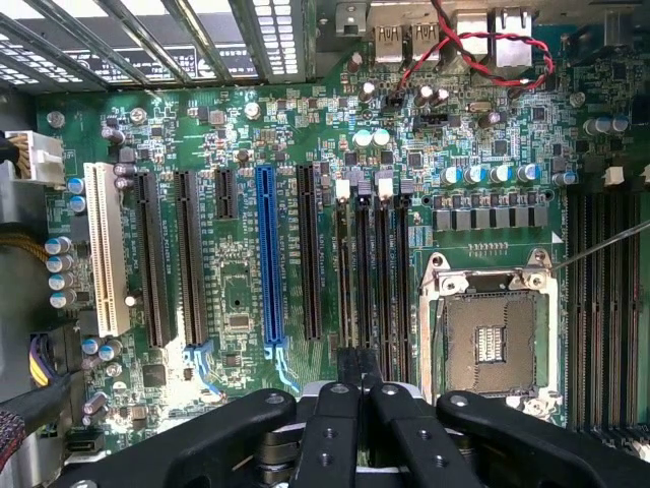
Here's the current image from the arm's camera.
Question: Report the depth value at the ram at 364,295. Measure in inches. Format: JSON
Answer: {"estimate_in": 8.4}

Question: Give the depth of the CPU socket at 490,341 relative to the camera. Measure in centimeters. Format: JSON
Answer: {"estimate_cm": 21.7}

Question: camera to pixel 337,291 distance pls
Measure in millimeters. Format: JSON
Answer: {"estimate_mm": 215}

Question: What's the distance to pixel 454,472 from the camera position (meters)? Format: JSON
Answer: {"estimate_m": 0.073}

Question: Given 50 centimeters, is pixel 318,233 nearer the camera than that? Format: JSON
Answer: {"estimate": true}

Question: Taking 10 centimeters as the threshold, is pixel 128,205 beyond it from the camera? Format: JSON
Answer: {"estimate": true}

